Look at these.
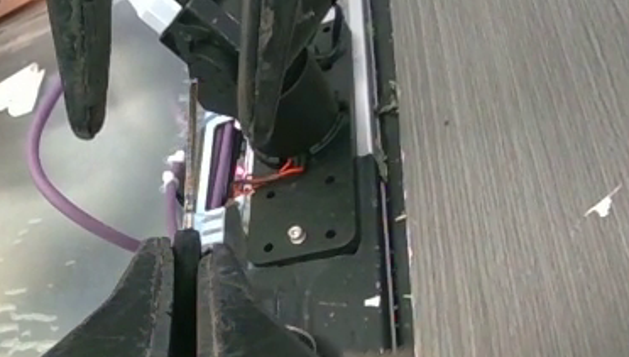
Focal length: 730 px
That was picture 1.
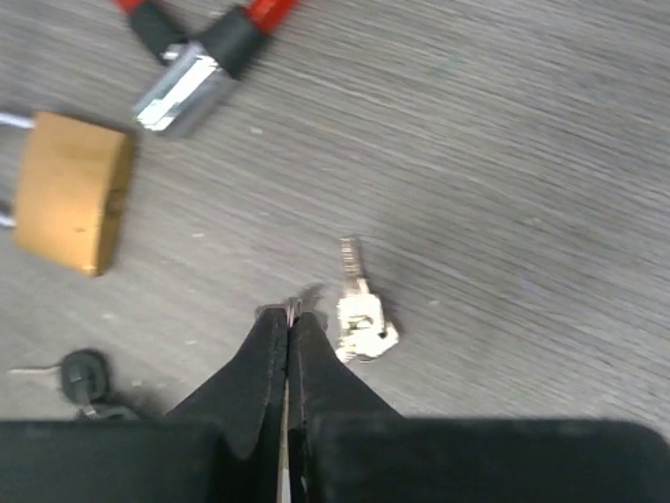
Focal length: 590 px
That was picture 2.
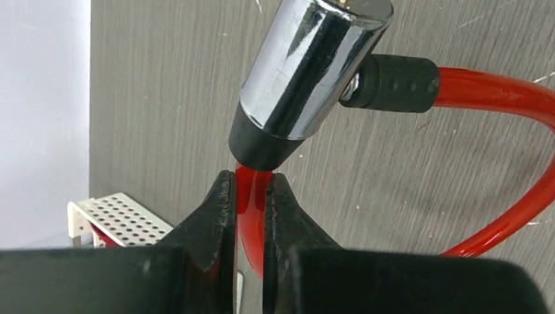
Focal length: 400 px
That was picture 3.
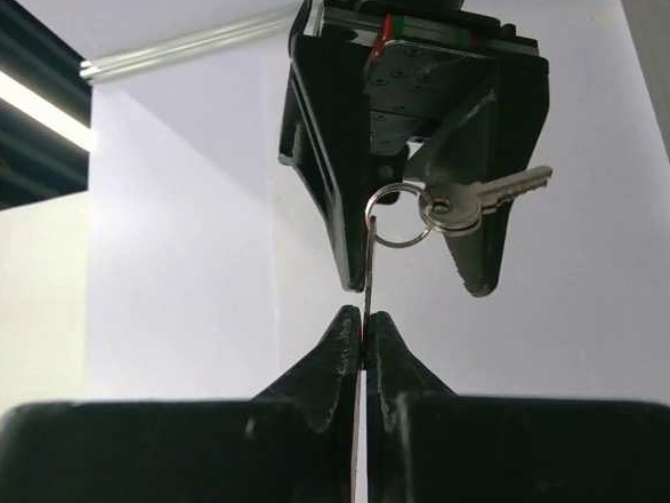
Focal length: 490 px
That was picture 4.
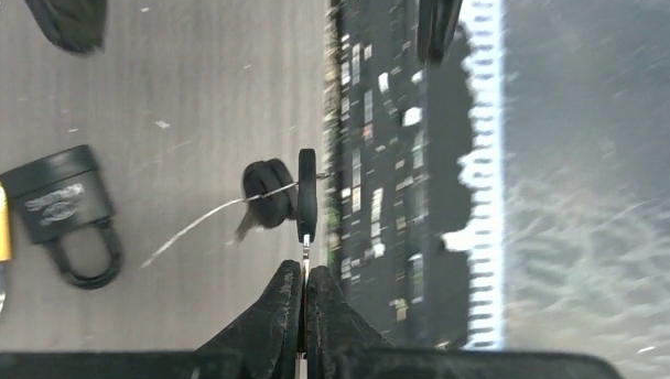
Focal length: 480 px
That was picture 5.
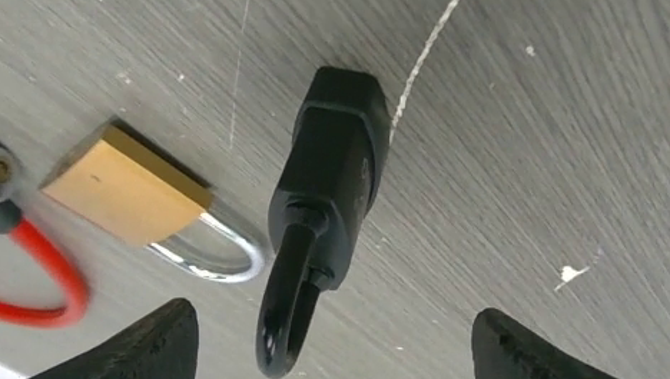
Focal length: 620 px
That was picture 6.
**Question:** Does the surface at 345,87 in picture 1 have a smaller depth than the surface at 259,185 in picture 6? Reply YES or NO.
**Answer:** NO

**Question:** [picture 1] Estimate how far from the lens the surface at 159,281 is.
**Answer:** 11.2 cm

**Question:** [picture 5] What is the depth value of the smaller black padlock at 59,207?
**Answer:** 28.0 cm

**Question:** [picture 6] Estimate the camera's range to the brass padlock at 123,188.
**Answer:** 24.8 cm

